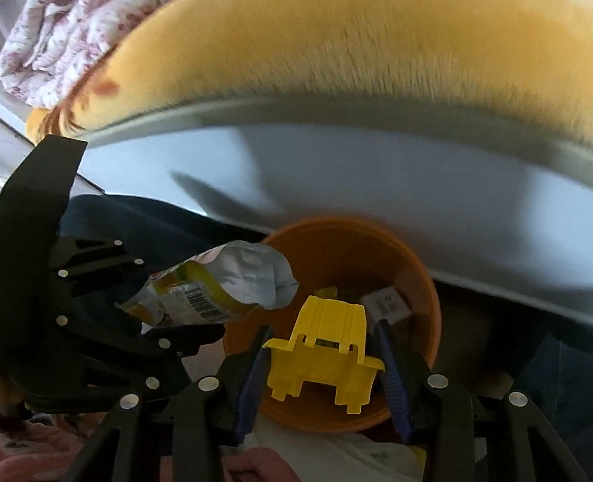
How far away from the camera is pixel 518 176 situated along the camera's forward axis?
0.14 m

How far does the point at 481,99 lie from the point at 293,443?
0.32 metres

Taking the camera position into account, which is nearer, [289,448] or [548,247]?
[548,247]

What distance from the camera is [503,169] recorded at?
141mm

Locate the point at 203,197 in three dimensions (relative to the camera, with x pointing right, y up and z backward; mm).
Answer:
(-179, 84, -507)

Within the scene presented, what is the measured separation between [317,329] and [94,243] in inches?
6.90

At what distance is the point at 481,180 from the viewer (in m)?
0.16

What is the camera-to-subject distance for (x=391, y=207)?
0.27 metres

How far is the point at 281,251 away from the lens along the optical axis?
350mm

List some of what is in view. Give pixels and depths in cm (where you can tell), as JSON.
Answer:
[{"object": "yellow blanket", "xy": [367, 39], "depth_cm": 8.6}, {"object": "folded floral quilt", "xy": [60, 26]}]

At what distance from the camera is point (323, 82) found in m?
0.11

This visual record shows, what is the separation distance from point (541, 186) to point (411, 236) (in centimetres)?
19.1

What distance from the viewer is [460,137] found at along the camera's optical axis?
114 mm

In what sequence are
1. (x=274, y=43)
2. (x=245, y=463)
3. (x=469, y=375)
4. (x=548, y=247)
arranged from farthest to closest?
(x=469, y=375) > (x=548, y=247) > (x=245, y=463) > (x=274, y=43)

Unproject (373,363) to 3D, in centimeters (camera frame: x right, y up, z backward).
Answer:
(2.8, -4.6, -9.3)

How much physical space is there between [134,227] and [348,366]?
35.9cm

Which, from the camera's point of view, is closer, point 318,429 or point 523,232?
point 523,232

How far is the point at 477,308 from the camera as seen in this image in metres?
0.39
